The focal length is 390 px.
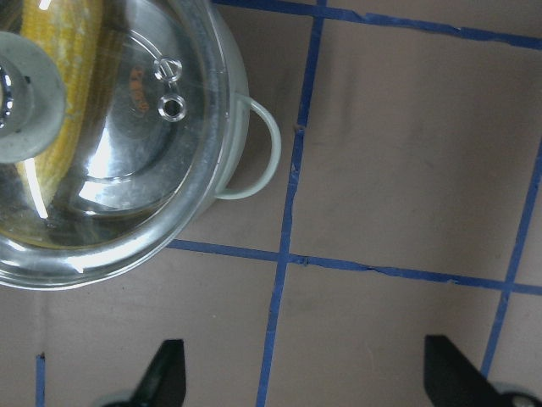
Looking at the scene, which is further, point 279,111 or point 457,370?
point 279,111

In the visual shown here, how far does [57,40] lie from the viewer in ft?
0.91

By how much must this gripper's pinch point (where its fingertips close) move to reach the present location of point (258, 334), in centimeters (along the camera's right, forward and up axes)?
(-2.9, 26.0, -8.3)

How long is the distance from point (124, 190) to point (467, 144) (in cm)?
32.3

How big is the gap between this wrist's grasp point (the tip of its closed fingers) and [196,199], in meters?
0.13

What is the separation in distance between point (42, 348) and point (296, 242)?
300 millimetres

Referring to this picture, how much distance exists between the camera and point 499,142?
0.38m

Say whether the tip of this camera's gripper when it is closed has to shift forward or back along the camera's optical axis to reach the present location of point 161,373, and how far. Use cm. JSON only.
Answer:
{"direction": "back", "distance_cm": 4.1}

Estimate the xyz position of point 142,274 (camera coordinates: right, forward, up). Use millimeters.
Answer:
(-139, 408, -76)

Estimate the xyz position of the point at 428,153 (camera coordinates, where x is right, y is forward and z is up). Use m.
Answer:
(0.150, 0.384, 0.046)

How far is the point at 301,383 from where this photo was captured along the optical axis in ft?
1.41

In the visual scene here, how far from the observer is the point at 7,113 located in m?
0.19

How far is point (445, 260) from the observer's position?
0.40 meters

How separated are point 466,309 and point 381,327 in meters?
0.09

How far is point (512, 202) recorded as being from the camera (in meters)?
0.39

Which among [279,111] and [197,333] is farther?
[197,333]

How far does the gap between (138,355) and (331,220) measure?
255 millimetres

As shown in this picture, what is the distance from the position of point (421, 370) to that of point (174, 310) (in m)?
0.28

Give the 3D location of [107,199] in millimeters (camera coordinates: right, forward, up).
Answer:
(-143, 332, 1)

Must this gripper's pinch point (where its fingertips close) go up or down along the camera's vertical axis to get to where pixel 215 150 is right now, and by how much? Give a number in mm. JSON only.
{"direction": "up", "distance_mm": 93}

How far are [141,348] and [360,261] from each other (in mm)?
252

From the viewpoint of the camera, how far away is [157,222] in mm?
266

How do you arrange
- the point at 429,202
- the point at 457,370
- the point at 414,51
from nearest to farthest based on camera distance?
the point at 457,370
the point at 414,51
the point at 429,202

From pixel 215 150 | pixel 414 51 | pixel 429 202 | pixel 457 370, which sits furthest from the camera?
pixel 429 202

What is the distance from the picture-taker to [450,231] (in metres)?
0.40

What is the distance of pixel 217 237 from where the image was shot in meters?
0.40

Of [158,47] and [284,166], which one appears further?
[284,166]
